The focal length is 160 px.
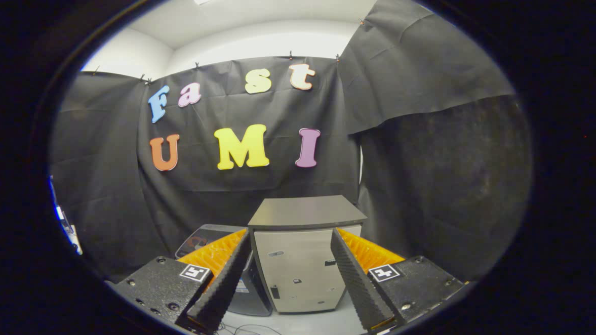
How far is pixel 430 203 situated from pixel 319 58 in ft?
3.24

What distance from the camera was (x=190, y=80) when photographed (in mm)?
639

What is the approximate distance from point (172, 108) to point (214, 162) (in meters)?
0.46

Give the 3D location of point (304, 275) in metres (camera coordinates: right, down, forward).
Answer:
(0.024, 0.431, 0.449)

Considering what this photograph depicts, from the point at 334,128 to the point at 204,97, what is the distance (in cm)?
70.7

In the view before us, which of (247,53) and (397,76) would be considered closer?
(397,76)

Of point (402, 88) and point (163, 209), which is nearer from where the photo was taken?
point (402, 88)

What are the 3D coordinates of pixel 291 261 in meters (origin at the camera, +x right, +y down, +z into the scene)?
(-0.017, 0.346, 0.441)

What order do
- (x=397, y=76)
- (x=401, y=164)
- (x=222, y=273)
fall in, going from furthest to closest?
(x=401, y=164) → (x=397, y=76) → (x=222, y=273)

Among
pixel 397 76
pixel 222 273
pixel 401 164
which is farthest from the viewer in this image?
pixel 401 164

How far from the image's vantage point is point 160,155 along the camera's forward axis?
0.68 m

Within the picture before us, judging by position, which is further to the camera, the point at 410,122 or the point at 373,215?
the point at 373,215

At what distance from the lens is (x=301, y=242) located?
0.44m

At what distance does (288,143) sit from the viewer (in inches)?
29.71

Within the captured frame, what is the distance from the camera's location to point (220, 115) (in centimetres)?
68.8

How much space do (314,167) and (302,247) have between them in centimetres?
45.6

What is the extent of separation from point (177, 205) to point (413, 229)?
48.13 inches

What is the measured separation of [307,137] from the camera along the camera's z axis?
76.2 centimetres

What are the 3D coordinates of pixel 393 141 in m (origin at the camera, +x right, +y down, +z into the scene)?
(0.427, -0.134, 0.633)

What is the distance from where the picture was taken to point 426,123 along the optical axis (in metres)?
0.43

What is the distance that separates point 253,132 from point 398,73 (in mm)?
705

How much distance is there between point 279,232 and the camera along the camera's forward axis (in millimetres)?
437

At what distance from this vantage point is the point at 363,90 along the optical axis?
0.68 m
